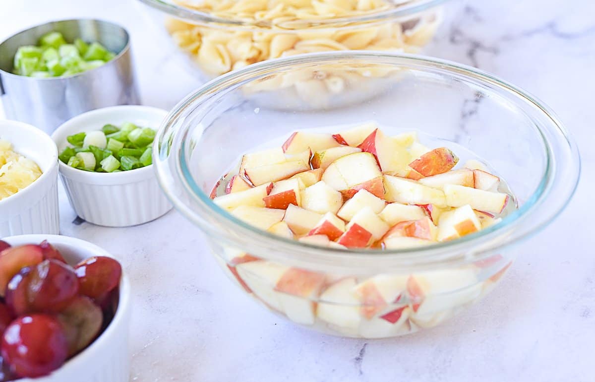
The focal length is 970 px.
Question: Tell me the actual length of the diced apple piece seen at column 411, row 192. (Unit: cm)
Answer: 3.5 cm

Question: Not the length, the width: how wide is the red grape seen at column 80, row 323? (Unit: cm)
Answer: 2.0 cm

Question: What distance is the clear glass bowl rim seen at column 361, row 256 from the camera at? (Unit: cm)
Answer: 44.2 cm

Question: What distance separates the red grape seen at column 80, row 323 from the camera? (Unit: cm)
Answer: 44.8 cm

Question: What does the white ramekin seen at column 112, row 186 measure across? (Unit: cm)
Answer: 7.4 cm

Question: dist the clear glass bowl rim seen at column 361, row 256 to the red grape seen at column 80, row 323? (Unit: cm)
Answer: 13.4 cm

